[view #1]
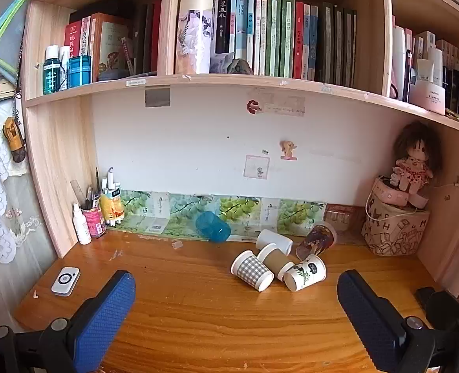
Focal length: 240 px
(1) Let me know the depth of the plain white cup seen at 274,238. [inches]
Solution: around 25.0 inches
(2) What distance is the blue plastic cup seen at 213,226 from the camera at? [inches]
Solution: around 27.0 inches
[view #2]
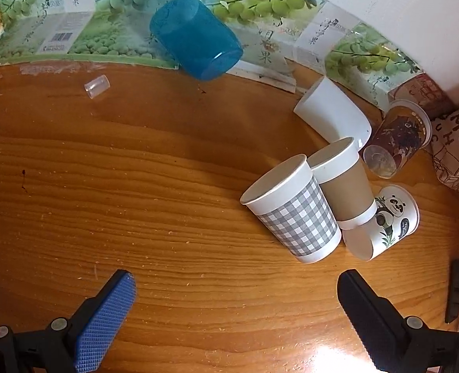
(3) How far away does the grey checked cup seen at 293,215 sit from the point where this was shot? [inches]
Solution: around 7.3 inches
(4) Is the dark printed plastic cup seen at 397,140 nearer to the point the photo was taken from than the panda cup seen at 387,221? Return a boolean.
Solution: false
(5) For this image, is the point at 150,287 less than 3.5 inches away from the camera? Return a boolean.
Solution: false
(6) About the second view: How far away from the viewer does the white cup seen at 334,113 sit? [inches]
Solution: around 9.5 inches
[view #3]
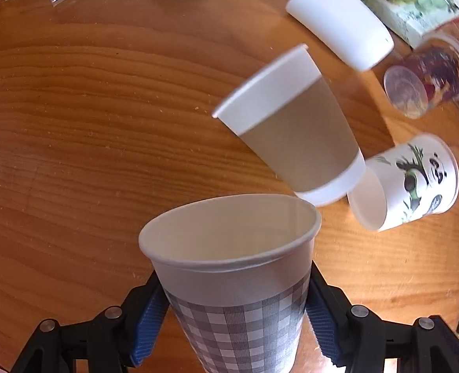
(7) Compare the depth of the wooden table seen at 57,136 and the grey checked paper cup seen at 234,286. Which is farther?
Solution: the wooden table
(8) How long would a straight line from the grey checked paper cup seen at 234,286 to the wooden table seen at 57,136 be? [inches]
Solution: around 6.5 inches
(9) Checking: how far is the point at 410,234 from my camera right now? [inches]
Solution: around 7.7 inches
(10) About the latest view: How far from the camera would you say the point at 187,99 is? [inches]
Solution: around 6.4 inches
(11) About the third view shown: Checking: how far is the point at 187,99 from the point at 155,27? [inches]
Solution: around 3.0 inches
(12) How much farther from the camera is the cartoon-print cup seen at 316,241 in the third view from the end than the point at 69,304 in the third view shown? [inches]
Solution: 18.5 inches
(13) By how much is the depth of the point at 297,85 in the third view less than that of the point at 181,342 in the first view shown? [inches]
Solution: 10.9 inches
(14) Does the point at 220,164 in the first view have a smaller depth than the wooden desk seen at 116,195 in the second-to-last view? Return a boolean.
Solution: false
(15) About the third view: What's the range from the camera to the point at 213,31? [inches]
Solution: around 6.6 inches
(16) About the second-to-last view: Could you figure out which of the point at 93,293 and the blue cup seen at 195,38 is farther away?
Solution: the blue cup seen at 195,38
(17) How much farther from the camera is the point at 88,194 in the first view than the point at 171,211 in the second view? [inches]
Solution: 18.3 inches
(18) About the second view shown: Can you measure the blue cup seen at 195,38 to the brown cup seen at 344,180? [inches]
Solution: around 8.1 inches
